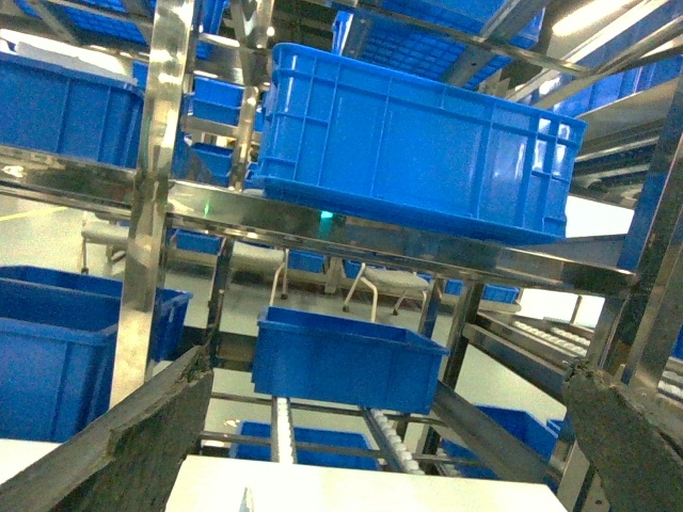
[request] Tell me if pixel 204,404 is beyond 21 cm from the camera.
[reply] Nope
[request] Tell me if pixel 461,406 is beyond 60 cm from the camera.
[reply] Yep
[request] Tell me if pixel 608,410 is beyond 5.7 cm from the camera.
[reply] Yep
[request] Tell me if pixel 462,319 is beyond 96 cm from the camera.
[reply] Yep
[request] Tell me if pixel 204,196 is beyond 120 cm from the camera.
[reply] Nope
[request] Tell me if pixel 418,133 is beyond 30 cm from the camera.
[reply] Yep
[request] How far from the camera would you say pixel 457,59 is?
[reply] Maybe 86.5 cm.
